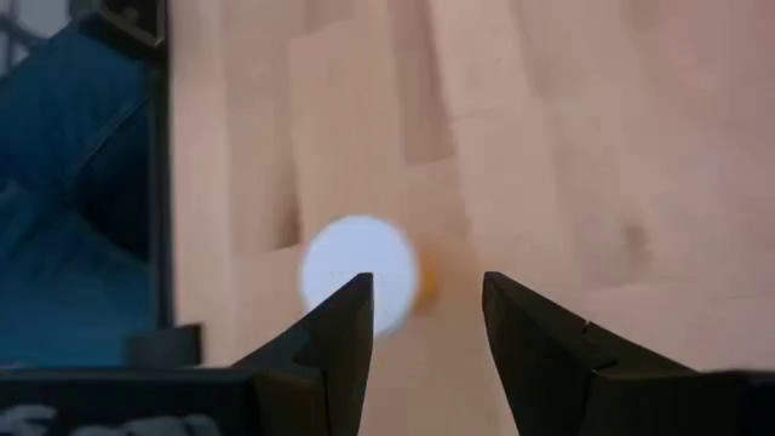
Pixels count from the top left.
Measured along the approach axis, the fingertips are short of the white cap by five centimetres.
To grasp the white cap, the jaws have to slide left.
